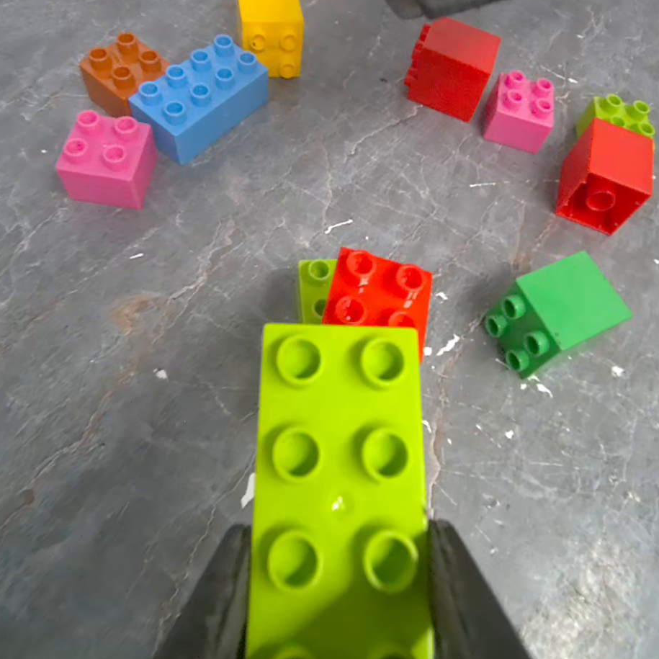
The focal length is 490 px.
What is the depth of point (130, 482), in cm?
17.0
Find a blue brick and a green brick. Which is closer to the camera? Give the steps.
Blue brick: at (210, 91), depth ≈ 23.0 cm
Green brick: at (340, 631), depth ≈ 8.0 cm
Depths: 8.0 < 23.0
Closer to the camera: green brick
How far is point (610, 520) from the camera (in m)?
0.188
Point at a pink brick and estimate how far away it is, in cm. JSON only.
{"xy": [105, 166], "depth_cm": 20.6}
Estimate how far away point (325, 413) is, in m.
0.092
